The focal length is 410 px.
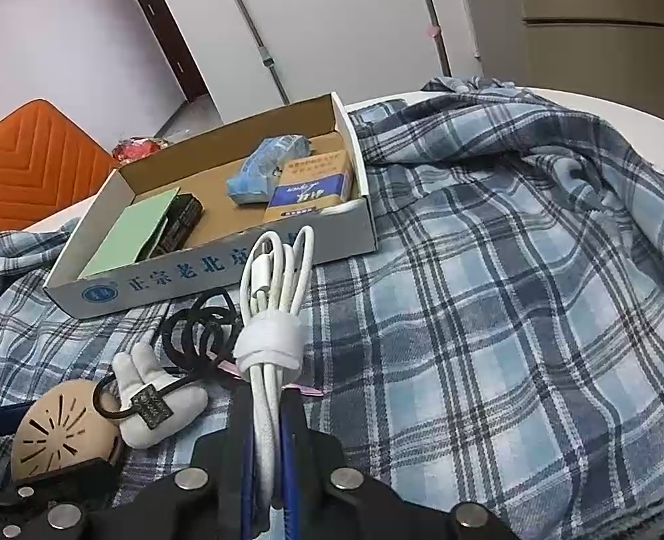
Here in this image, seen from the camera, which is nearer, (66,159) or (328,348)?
(328,348)

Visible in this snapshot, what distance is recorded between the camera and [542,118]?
226 mm

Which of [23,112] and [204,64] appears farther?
[204,64]

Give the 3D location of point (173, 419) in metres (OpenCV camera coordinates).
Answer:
(-0.073, 0.071, 0.172)

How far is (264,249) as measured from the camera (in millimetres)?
160

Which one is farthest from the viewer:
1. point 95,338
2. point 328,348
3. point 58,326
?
point 58,326

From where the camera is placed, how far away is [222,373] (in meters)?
0.192

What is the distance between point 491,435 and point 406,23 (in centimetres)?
135.4

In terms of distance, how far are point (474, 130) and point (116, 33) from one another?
3717mm

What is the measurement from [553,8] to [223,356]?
3.241ft

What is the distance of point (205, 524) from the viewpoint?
2.55 inches

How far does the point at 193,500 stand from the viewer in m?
0.067

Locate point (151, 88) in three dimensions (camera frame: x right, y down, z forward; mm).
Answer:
(-1581, -1713, 3235)

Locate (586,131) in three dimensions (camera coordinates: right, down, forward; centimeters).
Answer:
(16.7, -8.8, 21.4)

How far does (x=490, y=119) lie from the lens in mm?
258

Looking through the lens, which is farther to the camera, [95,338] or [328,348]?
[95,338]

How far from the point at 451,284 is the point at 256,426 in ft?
0.467

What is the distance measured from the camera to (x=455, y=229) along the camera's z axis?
24.0 centimetres

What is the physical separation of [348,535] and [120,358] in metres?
0.163

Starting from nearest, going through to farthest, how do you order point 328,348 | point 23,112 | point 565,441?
point 565,441
point 328,348
point 23,112

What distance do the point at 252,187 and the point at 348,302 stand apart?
5.33 inches

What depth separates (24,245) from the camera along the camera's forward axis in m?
0.340

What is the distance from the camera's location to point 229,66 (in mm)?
1264
